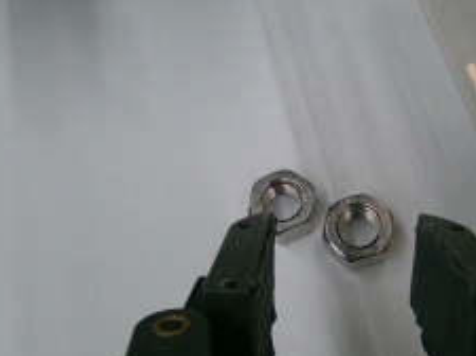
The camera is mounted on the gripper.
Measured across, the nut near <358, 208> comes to 1.0 inches.
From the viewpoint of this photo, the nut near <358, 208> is 6.1 inches away.
